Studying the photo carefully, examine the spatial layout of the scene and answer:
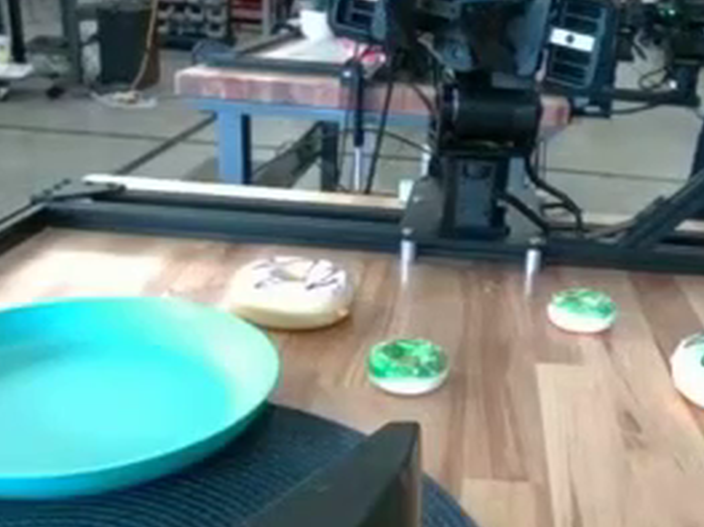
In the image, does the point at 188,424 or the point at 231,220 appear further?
the point at 231,220

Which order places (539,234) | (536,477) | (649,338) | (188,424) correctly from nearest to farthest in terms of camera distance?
(536,477) < (188,424) < (649,338) < (539,234)

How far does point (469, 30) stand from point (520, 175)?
25.7cm

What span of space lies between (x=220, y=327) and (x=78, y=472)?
16.2cm

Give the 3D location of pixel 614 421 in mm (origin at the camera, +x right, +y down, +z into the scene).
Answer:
(156, 94, 494)

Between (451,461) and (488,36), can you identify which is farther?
(488,36)

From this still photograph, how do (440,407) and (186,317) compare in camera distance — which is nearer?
(440,407)

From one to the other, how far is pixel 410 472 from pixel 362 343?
507mm

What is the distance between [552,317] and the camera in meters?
0.65

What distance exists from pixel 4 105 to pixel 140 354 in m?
4.80

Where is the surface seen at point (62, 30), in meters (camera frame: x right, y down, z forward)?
(-1.399, -1.150, 4.728)

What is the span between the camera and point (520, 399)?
520mm

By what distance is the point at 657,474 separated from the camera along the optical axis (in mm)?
439

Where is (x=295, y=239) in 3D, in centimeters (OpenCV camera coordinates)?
(-4.6, -2.0, 80.0)

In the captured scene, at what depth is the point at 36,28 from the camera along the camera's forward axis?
490.1cm

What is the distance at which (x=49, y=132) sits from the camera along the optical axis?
175.92 inches

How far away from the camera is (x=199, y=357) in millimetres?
544

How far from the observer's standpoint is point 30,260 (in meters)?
0.74

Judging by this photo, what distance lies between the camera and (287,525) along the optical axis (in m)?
0.08

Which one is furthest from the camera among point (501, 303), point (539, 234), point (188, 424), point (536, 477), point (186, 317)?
point (539, 234)

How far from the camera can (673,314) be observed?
0.66m

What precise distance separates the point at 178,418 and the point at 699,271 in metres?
0.49

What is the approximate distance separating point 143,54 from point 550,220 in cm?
410.6
